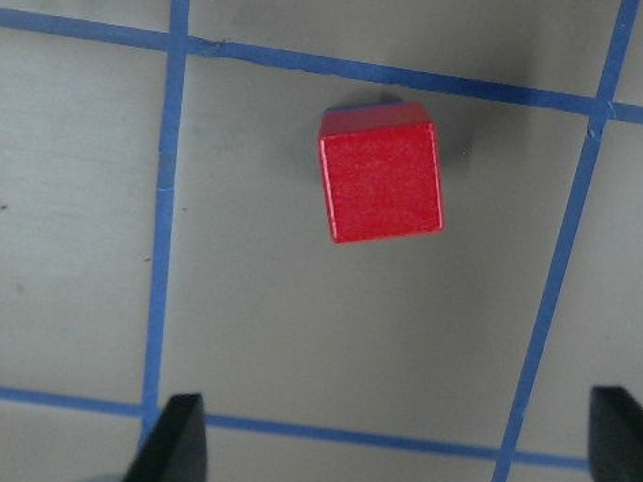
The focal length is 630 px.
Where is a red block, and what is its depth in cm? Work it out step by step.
Location: (378, 149)
Endpoints: (323, 178), (438, 165)
Apparent span = √((438 − 323)² + (178 − 165)²) = 116 px
Physical span ≈ 4.8 cm
Distance from the camera = focal length × physical span ÷ apparent span = 630 × 4.8 ÷ 116 = 26.1 cm
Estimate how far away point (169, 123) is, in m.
0.36
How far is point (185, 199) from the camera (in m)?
0.37
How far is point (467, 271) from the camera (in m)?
0.38
